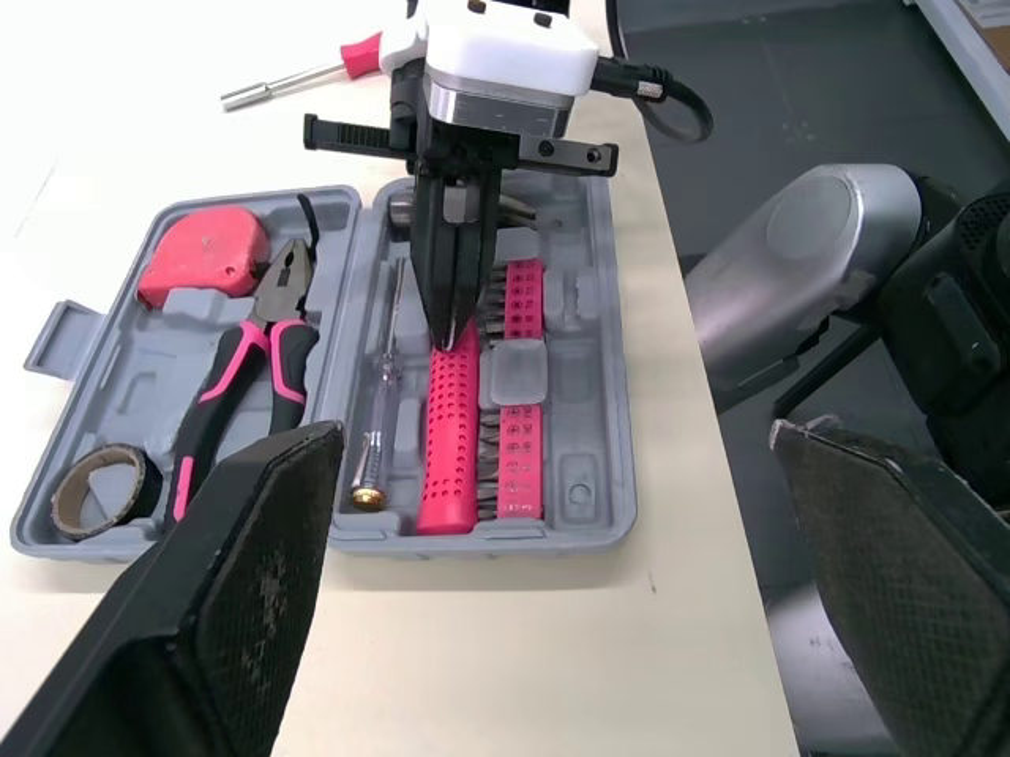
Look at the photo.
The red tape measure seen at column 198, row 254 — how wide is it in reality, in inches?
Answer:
2.4 in
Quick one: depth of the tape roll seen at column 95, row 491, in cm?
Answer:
25.3 cm
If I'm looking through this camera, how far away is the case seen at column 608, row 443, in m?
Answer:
0.232 m
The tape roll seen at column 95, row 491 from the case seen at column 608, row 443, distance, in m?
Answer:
0.210 m
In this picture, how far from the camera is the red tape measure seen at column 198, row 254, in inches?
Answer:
12.4 in
